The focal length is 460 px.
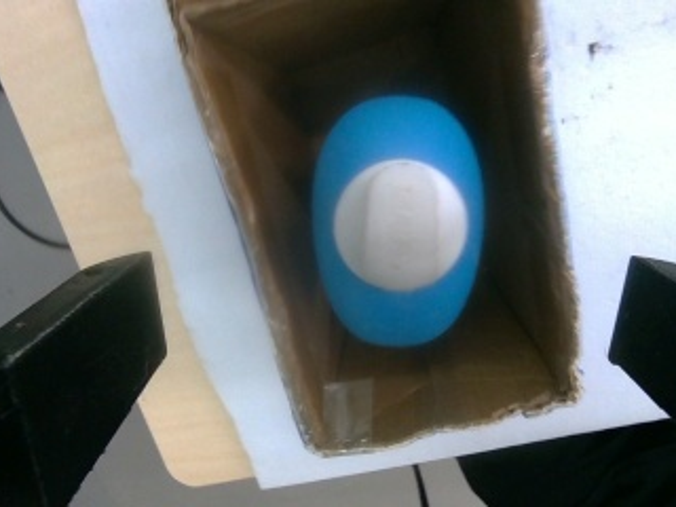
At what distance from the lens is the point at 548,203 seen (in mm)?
137

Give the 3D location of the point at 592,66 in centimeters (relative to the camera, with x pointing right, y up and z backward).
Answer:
(15.1, 11.1, -27.0)

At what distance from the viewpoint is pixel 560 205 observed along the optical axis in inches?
5.36

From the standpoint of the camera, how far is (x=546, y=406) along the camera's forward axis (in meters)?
0.15

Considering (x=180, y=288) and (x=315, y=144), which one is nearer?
(x=315, y=144)

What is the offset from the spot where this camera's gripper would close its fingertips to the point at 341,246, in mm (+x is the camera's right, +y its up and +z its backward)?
(-9, 9, -1)

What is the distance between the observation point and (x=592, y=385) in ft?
1.05

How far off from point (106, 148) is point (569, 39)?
0.31 meters

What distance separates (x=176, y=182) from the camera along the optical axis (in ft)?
1.05

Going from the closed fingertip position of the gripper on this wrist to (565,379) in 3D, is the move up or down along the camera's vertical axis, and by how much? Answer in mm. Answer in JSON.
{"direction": "down", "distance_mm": 34}

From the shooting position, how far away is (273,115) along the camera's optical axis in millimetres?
212

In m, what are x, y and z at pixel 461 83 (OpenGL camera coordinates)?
(0.060, 0.082, -0.220)

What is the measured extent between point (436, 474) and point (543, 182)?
1.15 meters

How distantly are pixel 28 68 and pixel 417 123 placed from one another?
320 mm

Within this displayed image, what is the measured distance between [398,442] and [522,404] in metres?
0.05

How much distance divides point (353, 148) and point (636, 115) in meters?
0.23

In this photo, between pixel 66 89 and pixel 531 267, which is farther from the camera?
pixel 66 89

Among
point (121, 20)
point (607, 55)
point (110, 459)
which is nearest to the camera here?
point (607, 55)

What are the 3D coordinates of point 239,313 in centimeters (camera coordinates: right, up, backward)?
(-7.3, -4.5, -34.2)

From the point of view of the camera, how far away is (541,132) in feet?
0.43

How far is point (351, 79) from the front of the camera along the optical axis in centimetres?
28.4

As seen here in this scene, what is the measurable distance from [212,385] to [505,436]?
22.8 cm

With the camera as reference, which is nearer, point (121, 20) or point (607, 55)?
point (607, 55)

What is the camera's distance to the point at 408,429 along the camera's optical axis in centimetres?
17.0

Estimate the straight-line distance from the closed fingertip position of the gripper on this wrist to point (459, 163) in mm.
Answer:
44

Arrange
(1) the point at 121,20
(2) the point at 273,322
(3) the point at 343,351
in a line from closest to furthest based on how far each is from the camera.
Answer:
(2) the point at 273,322
(3) the point at 343,351
(1) the point at 121,20

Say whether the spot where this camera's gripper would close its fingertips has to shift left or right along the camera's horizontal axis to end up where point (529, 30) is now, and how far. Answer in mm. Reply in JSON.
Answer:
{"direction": "right", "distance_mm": 42}
